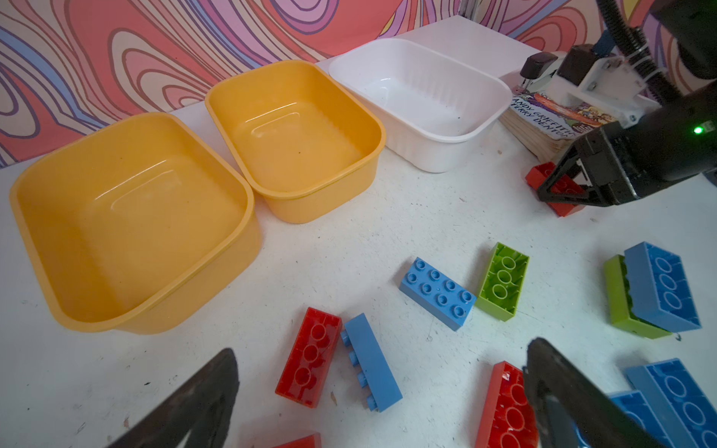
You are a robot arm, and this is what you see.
Which is nearer to us in this shot, the point at (281, 291) or the point at (438, 162)? Answer: the point at (281, 291)
I need the actual distance from the point at (323, 244) to the point at (281, 291), not the on-screen one. (Unit: m) Answer: 0.064 m
Of the point at (536, 67) and the point at (462, 434), is the latter farther from the camera? Answer: nope
Is the point at (342, 147) less than 0.62 m away from where the picture was taken? Answer: yep
Camera distance of the point at (323, 244) (m)? Answer: 0.289 m
How far away from the viewer does the point at (583, 225) sit (m)? Answer: 0.296 m
What's the straight distance from the point at (438, 162) over to the point at (536, 67) (m)? Answer: 0.242 m
